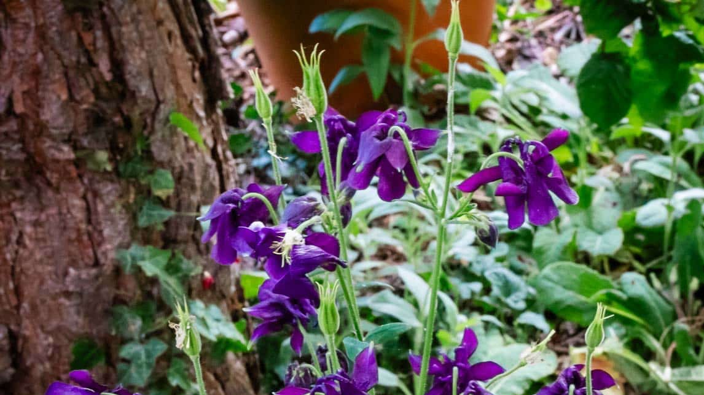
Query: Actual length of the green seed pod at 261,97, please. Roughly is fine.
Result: Roughly 2 centimetres at its longest.
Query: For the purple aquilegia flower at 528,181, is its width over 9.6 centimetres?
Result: No
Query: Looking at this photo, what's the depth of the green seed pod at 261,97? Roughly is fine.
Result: Its depth is about 44 centimetres.
